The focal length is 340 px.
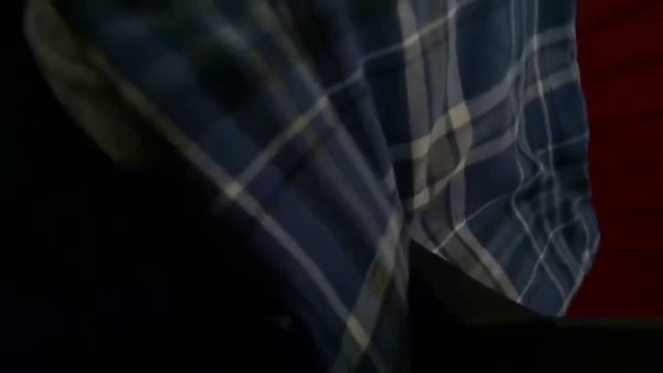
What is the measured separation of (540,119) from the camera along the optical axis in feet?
0.560

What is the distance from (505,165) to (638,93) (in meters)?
0.137

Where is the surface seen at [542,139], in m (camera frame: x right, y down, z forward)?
(0.110, -0.025, 0.172)

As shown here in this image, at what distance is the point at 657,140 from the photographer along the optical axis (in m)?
0.208

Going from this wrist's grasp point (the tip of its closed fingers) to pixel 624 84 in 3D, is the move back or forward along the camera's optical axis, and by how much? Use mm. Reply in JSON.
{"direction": "forward", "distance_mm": 102}

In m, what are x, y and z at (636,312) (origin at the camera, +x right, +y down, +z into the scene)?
(0.198, 0.081, 0.215)

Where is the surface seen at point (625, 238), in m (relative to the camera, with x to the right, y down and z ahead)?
(0.206, 0.036, 0.232)

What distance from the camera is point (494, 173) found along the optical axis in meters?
0.148

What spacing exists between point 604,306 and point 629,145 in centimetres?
11.0

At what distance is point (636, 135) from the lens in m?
0.214

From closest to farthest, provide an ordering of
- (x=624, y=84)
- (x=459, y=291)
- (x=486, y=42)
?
(x=459, y=291) → (x=486, y=42) → (x=624, y=84)

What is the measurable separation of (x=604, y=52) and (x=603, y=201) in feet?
0.331

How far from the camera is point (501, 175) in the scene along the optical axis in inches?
5.90

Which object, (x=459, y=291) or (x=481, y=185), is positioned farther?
(x=481, y=185)

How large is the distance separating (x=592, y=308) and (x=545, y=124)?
14.9 cm

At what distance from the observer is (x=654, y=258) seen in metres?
0.221

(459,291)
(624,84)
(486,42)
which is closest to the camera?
(459,291)

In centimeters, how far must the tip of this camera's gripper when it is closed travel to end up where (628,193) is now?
22.4

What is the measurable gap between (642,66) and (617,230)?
0.358 feet

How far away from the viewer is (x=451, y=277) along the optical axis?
7.2cm

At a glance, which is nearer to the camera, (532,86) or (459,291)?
(459,291)

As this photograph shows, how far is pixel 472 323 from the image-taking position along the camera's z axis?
0.056m

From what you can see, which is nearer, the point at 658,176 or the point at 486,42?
the point at 486,42

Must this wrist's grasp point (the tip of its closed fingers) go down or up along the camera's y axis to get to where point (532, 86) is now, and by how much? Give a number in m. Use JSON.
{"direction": "up", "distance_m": 0.070}

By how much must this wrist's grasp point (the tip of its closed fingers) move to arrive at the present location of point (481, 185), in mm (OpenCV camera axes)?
(56, -19, 38)

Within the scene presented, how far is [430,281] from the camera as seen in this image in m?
0.073
